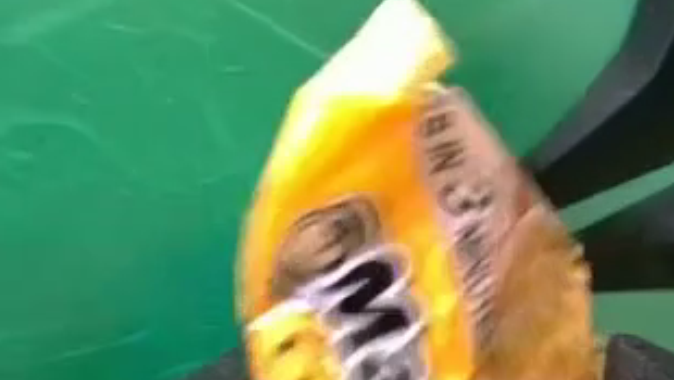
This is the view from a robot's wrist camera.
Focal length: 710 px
Say which is more distant from the camera: the surface at <235, 153> or the surface at <633, 359>.

The surface at <235, 153>.

Please verify whether the lens is less than 0.06 meters from the surface at <261, 292>.

No.

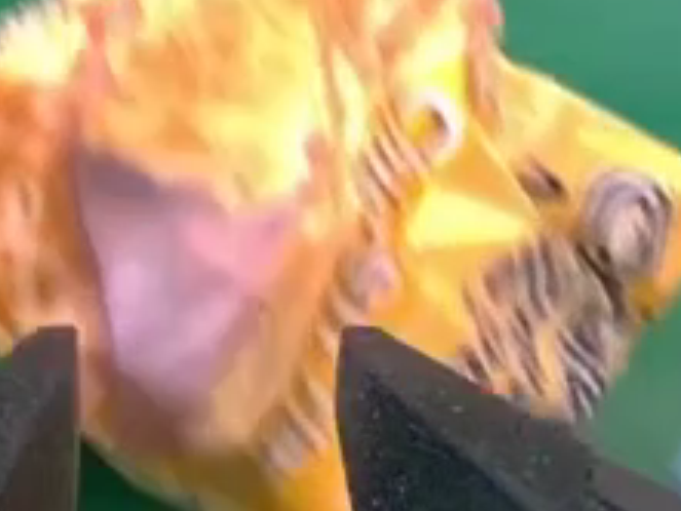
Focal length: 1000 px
Please verify whether the lens is less than 0.05 meters from the surface at <10, 481>.

No.

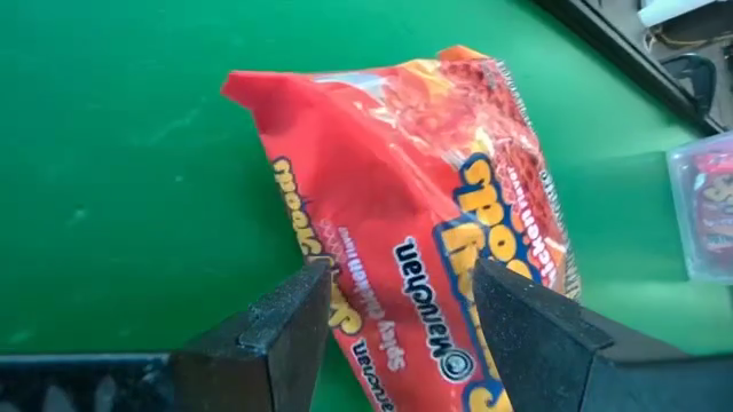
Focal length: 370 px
Please verify whether the lens is less than 0.17 meters from the surface at <386, 270>.

Yes.

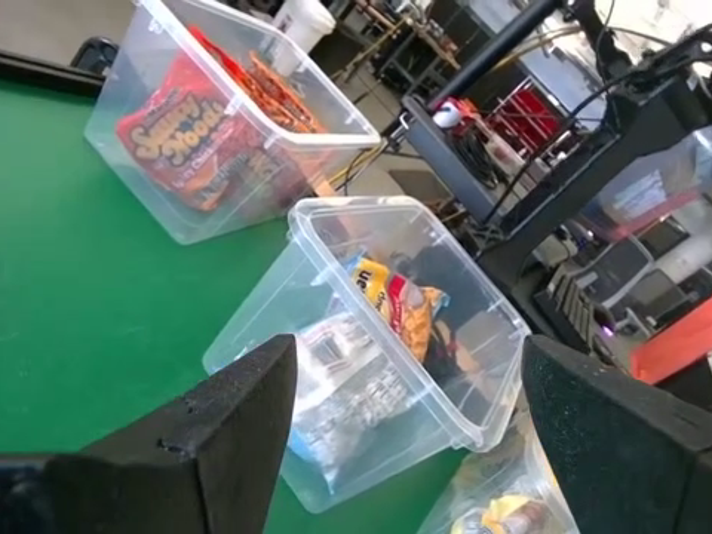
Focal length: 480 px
Please verify whether the lens is less than 0.16 meters from the surface at <92, 318>.

No.

